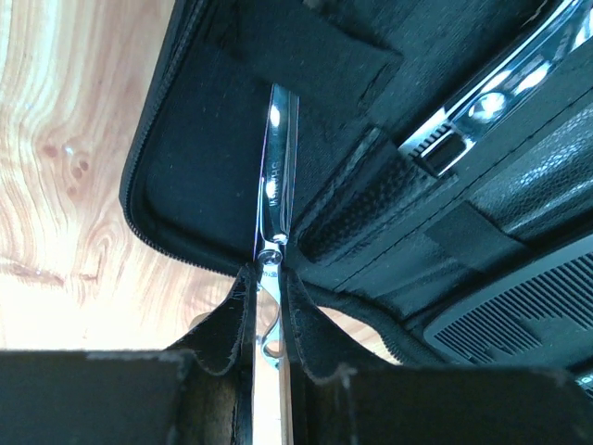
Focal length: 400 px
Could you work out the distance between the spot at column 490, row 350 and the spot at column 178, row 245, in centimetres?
12.6 centimetres or so.
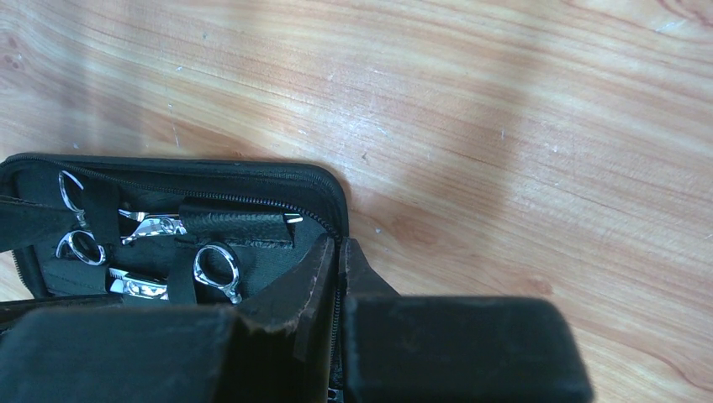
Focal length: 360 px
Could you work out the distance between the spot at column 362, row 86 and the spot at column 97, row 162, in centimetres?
14.7 centimetres or so.
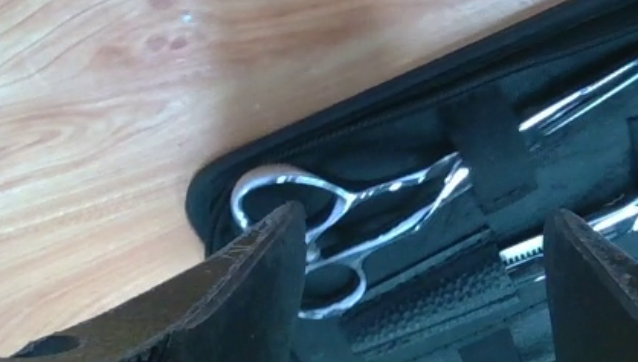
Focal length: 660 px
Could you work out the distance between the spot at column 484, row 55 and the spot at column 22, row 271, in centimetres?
14.4 centimetres or so.
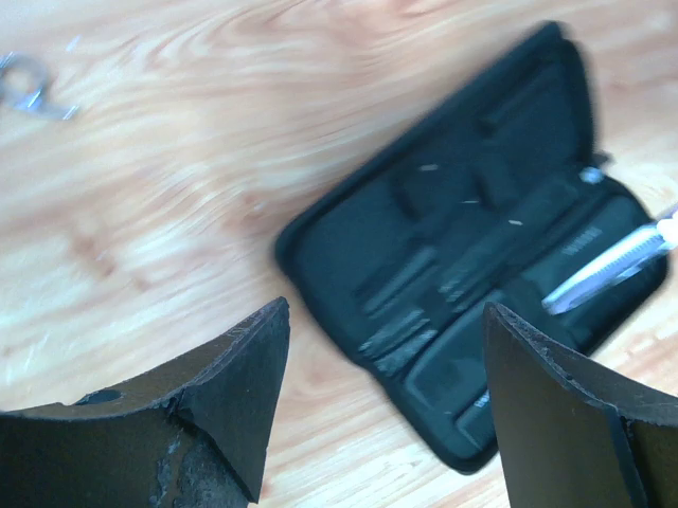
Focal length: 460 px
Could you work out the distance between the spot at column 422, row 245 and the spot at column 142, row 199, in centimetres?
16.4 centimetres or so.
